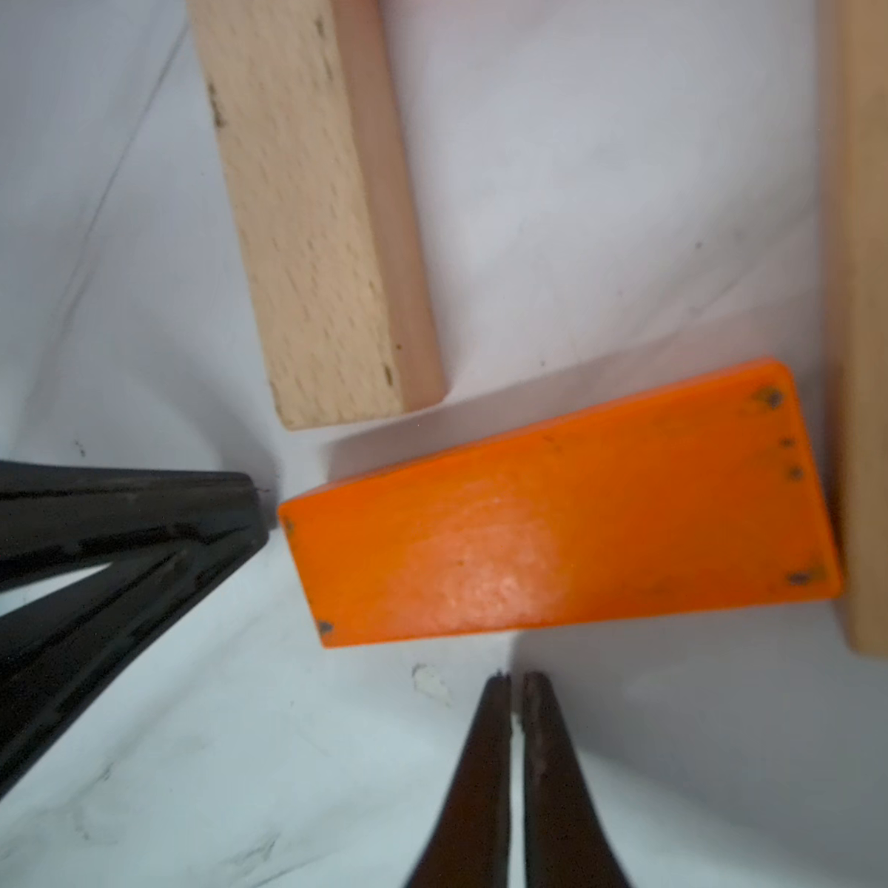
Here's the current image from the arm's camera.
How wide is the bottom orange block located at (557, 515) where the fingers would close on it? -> 0.030 m
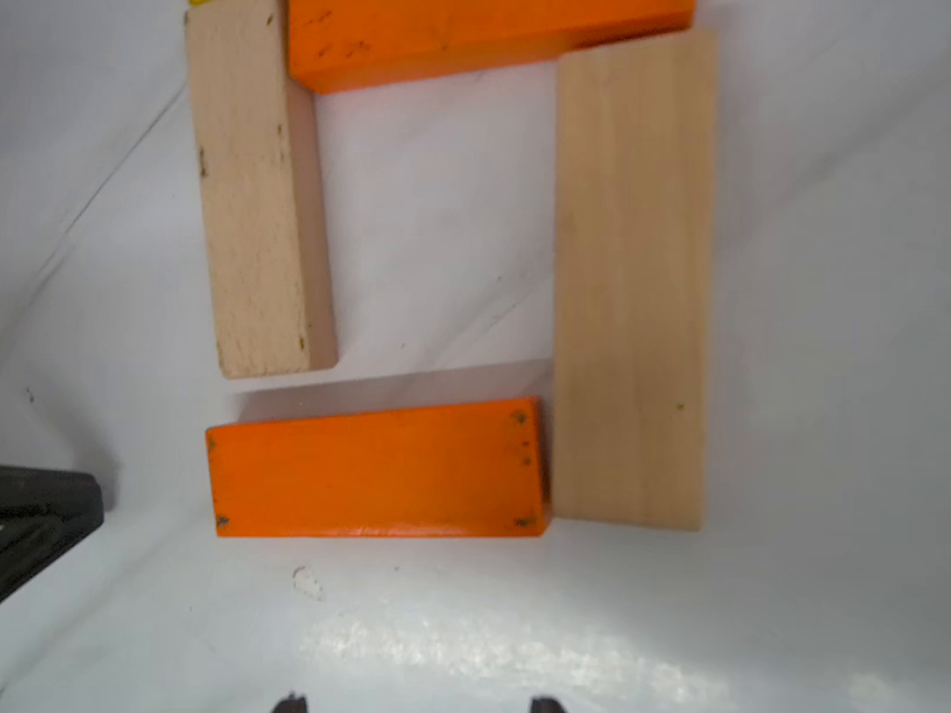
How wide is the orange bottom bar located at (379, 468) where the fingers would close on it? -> 0.029 m
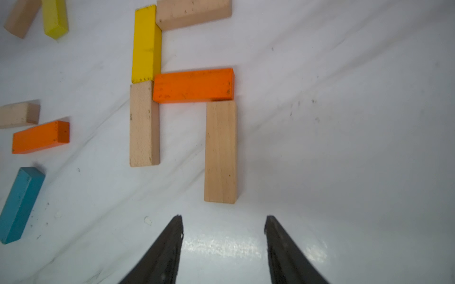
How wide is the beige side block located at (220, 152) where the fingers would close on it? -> 0.030 m
